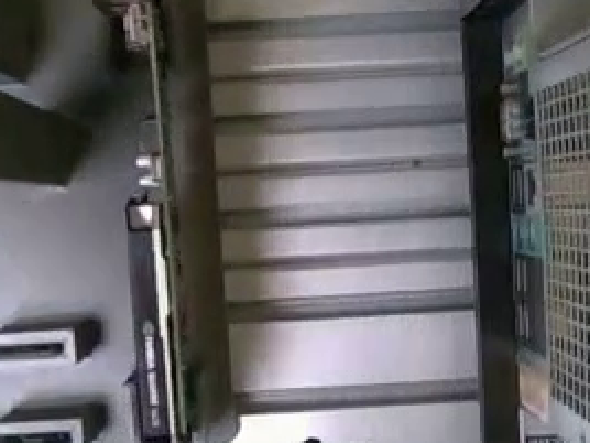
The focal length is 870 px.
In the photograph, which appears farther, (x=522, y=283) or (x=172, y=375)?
(x=522, y=283)

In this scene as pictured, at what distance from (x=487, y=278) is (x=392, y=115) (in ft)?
0.257

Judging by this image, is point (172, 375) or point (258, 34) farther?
point (258, 34)

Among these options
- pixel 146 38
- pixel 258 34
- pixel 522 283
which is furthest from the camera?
pixel 258 34

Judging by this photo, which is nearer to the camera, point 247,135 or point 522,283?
point 522,283

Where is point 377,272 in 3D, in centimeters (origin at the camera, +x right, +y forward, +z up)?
(3.5, 37.0, -2.2)

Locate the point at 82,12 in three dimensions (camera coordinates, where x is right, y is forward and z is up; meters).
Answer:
(-0.088, 0.358, 0.087)

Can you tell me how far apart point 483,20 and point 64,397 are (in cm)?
23.2

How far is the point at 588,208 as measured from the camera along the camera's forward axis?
27.1 cm

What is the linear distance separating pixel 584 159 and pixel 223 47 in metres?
0.163

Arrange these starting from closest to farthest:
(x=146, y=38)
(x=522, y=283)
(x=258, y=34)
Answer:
(x=146, y=38), (x=522, y=283), (x=258, y=34)

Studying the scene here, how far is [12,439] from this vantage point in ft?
1.124

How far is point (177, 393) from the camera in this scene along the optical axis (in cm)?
29.2

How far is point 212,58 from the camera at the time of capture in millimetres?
368

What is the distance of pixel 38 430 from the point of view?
341 millimetres

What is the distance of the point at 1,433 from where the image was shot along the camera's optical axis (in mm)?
342

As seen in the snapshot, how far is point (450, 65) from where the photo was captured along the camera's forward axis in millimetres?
368

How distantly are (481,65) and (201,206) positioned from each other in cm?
12.8

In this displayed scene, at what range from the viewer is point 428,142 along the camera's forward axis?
14.52 inches

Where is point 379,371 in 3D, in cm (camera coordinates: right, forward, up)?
(3.6, 37.1, -6.4)

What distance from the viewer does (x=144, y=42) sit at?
28.7 cm

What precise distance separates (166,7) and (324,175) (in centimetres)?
10.0

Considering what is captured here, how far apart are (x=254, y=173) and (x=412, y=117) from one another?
0.232 feet
